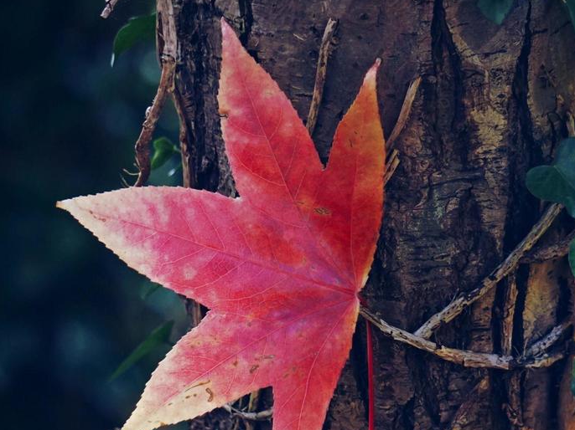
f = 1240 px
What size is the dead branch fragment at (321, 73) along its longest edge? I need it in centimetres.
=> 3.7 centimetres or so.
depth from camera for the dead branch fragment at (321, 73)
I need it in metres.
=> 0.393 metres, roughly.
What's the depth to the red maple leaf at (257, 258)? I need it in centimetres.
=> 39.2 centimetres, roughly.
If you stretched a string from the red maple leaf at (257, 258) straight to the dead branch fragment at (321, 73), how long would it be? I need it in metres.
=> Just about 0.062 metres.
